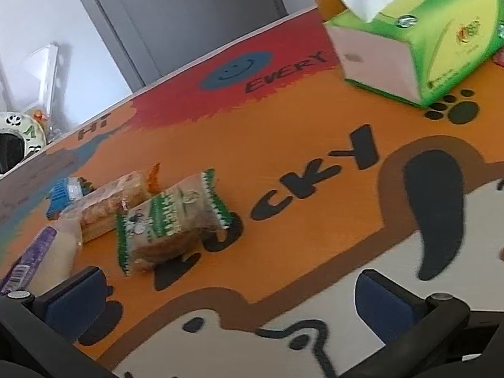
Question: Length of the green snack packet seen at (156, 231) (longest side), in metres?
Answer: 0.077

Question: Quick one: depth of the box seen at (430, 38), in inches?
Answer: 9.5

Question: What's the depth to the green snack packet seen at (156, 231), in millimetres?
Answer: 256

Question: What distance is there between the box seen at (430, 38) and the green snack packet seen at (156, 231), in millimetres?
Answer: 222

